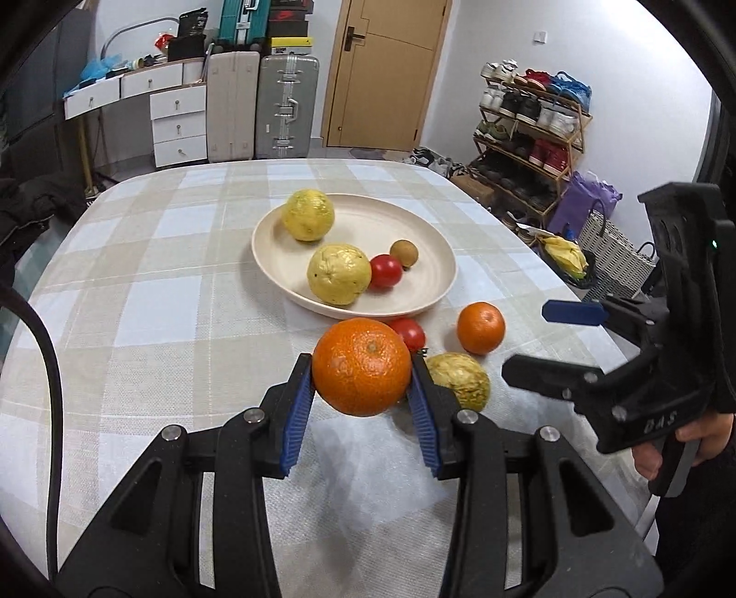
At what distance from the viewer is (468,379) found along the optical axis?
0.532ft

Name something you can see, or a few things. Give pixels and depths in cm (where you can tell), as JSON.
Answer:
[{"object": "checked tablecloth", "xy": [138, 295], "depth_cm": 22.0}, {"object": "round orange tangerine", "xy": [362, 366], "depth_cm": 8.5}, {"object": "cream plate", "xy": [414, 239]}]

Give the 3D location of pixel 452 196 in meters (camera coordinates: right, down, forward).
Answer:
(0.189, -0.189, 0.541)

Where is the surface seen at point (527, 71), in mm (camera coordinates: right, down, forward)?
(1089, -1417, 1192)

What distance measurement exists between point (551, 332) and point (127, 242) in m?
0.543

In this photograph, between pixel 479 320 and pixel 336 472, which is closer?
pixel 336 472

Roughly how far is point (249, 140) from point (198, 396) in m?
1.857

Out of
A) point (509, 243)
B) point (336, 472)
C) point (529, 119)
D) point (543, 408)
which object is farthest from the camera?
point (529, 119)

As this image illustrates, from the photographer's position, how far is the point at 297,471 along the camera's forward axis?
5.78 inches

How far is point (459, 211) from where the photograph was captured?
0.484 m

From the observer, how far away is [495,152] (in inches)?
67.72

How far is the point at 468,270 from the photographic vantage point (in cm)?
34.0

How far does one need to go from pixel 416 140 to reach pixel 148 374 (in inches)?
114.26

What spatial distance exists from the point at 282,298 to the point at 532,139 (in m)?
1.874

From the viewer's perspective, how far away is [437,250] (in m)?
0.322

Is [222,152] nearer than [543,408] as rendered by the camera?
No

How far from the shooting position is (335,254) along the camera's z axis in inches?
8.79

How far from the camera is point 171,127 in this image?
4.245ft
